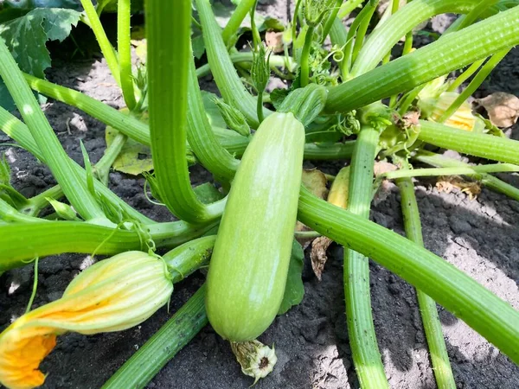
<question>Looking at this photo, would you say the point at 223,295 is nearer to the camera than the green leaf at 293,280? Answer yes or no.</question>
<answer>yes</answer>
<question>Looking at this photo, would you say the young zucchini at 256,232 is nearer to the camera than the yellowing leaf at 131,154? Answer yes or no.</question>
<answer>yes</answer>
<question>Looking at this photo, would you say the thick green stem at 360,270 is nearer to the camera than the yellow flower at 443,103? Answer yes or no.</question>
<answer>yes</answer>
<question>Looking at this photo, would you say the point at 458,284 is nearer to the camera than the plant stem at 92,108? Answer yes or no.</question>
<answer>yes</answer>
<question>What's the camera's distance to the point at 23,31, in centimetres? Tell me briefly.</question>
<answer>The point at 23,31 lies at roughly 77.2 cm from the camera.</answer>
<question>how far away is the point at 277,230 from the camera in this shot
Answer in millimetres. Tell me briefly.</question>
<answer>Relative to the camera, the point at 277,230 sits at a depth of 565 mm.</answer>
